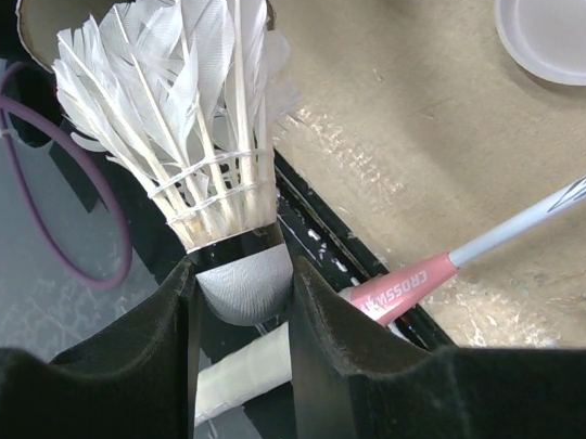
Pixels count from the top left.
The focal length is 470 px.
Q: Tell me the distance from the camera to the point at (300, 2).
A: 23.8cm
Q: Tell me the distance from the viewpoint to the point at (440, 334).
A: 22.4cm
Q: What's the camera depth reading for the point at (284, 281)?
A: 12.6cm
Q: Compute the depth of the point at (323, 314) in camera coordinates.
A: 9.6cm
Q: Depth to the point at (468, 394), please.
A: 3.4cm
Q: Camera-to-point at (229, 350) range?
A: 27.9cm
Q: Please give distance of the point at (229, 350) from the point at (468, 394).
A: 25.9cm
